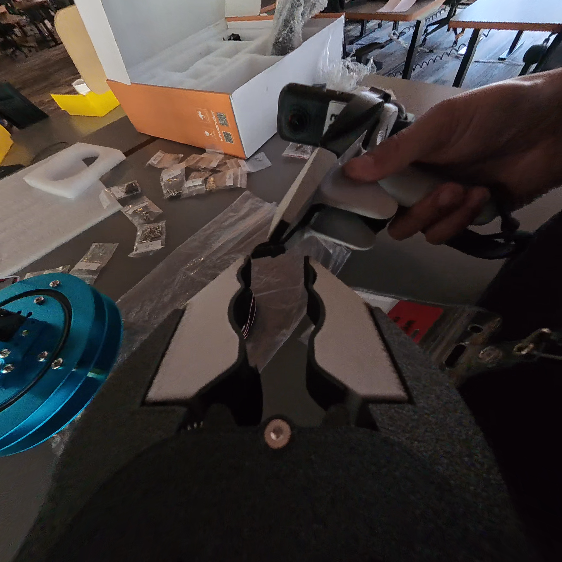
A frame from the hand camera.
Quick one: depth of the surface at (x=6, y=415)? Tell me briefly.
From the viewpoint of this photo, the surface at (x=6, y=415) is 13.3 centimeters away.

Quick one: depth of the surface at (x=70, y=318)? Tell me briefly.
From the viewpoint of this photo, the surface at (x=70, y=318) is 16.3 centimeters away.

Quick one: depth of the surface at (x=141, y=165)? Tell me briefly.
From the viewpoint of this photo, the surface at (x=141, y=165) is 40.4 centimeters away.

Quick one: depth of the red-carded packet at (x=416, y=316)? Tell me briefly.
From the viewpoint of this photo, the red-carded packet at (x=416, y=316) is 18.7 centimeters away.

